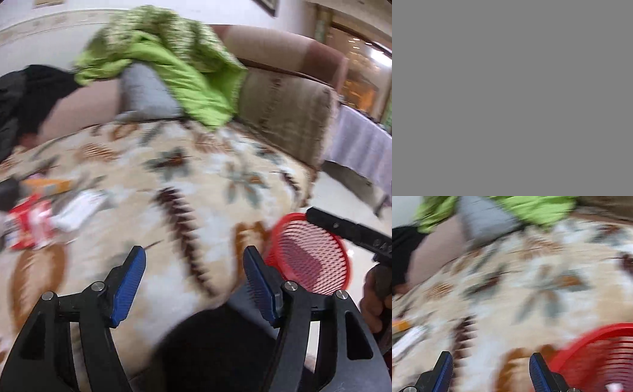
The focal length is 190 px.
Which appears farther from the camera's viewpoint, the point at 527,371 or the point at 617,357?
the point at 527,371

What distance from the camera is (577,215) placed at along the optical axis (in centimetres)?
59.6

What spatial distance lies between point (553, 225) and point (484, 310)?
15.19 inches

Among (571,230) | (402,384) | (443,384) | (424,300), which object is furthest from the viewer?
(424,300)

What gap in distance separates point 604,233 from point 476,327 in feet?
1.29

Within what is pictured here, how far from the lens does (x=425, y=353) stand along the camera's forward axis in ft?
1.14

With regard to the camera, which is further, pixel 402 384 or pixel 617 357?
pixel 402 384

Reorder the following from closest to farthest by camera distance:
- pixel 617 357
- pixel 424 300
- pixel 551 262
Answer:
pixel 617 357 < pixel 551 262 < pixel 424 300

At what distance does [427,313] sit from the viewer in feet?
1.60

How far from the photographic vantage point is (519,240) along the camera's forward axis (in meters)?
0.62

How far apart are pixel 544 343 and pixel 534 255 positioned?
278 millimetres

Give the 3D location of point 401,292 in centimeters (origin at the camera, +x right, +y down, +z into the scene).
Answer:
(-54.1, -1.6, 79.1)

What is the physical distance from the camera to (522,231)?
2.208 feet

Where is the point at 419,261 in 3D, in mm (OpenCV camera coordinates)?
(-433, -162, 786)

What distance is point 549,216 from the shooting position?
23.78 inches

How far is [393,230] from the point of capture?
87.3 cm

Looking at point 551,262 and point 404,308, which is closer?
point 551,262

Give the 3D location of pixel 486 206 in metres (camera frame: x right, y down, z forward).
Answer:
(-0.099, -0.364, 0.702)

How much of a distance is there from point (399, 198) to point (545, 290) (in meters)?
1.05

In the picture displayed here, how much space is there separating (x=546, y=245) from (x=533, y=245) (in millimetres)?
47

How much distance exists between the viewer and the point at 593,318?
0.879ft

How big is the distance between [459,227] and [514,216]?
0.944 ft

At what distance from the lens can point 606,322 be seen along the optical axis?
258mm
